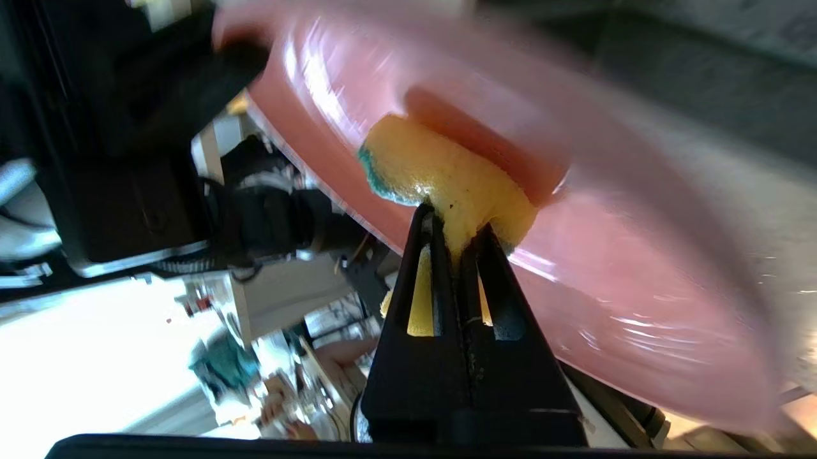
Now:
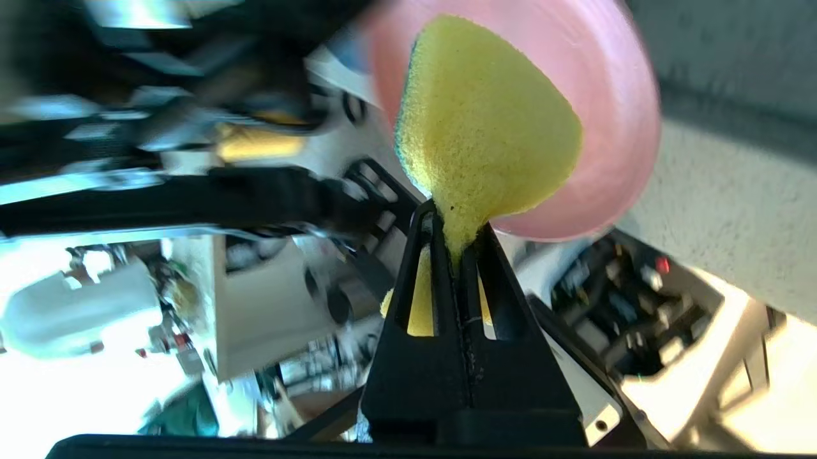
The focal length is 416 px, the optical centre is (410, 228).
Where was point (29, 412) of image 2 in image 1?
[89, 355]
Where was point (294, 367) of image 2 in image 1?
[322, 317]
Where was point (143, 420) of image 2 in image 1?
[192, 356]
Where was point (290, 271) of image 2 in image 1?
hidden
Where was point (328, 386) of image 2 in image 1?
[357, 332]
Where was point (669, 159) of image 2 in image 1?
[793, 234]
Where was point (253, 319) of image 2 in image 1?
[272, 284]
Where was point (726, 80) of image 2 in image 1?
out of view
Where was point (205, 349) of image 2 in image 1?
[229, 313]
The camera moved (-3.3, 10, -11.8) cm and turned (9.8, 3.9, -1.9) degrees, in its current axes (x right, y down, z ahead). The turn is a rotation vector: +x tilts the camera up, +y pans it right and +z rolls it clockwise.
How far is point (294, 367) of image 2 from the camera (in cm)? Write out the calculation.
In image 1: (322, 317)
Lens distortion: small
With the camera's turn undone = (322, 317) rotated by (-9.8, -3.9, 1.9) degrees = (282, 394)
Parallax in y = 394 − 367 = 27 px
Pixels from centre = 394 − 228 = 166 px
Depth = (focal length × move down − pixels from centre × move ahead) / parallax = (416 × 10 − 166 × (-11.8)) / 27 = (4160 − (-1958.8)) / 27 = 6118.8 / 27 = 226.6 cm
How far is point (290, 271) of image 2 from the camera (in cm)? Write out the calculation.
In image 1: hidden, so can't triangulate
Depth ≈ 206.7 cm
